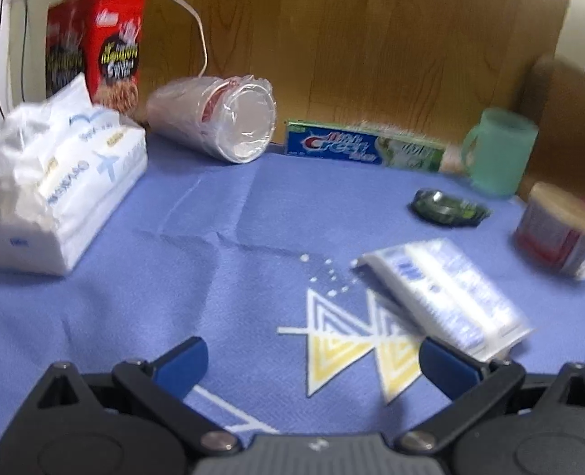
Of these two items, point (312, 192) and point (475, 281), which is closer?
point (475, 281)

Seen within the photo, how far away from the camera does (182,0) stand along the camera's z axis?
371mm

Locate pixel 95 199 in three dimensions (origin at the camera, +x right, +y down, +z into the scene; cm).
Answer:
(-13.8, -2.8, 20.6)

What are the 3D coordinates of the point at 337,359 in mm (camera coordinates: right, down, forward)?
(22, 60, 158)

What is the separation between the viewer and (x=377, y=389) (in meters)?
0.144

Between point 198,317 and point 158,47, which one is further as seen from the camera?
point 158,47

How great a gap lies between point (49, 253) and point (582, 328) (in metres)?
0.382

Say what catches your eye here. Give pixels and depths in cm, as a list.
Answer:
- dark green tape dispenser (449, 209): 28.7 cm
- can (555, 227): 23.5 cm
- red snack box (113, 55): 28.0 cm
- white soft tissue pack (61, 191): 17.6 cm
- Crest toothpaste box (356, 147): 39.5 cm
- green mug (501, 154): 36.2 cm

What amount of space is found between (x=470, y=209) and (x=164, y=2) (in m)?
0.482

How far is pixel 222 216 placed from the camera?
0.835 ft

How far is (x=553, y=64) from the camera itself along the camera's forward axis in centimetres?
34.9

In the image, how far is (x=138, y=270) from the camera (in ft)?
0.631

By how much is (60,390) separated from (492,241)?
32.6cm

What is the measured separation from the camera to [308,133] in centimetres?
38.4

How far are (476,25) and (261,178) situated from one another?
38.1 centimetres

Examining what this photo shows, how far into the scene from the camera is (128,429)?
0.186 ft

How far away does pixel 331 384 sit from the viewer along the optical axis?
0.476 feet
